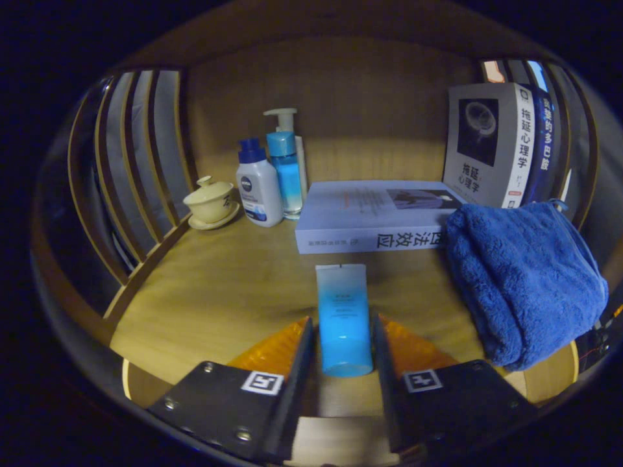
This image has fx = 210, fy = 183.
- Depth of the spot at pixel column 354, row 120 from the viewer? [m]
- 0.276 metres from the camera.
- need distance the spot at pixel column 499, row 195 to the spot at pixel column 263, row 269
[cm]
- ~28.4 centimetres
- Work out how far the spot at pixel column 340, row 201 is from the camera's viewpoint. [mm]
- Estimated at 268 millimetres.
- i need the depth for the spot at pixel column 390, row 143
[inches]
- Close to 11.5 inches.
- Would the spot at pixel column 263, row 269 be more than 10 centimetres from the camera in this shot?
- yes
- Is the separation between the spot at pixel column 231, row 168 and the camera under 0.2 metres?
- no
